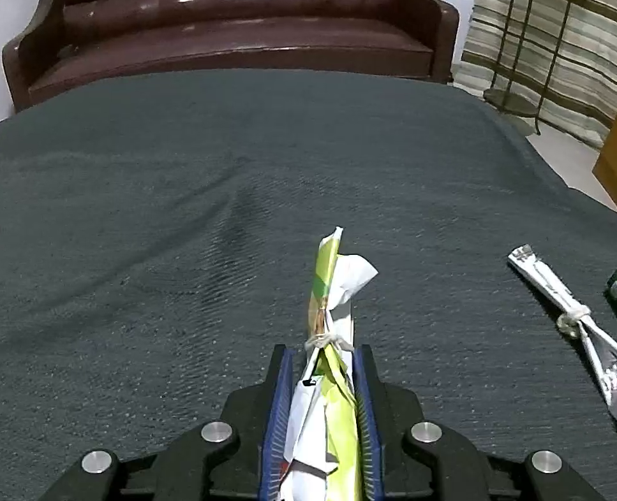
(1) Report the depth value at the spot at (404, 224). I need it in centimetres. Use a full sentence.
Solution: In this image, the depth of the spot at (404, 224) is roughly 21.3 cm.
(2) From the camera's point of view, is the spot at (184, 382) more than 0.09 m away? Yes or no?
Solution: yes
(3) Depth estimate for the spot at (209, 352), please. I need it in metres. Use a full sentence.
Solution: Along the camera's viewing axis, the spot at (209, 352) is 0.155 m out.
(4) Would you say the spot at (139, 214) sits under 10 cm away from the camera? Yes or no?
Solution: no
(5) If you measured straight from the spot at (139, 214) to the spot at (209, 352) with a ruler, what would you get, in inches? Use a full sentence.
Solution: Going straight from the spot at (139, 214) to the spot at (209, 352) covers 4.1 in.
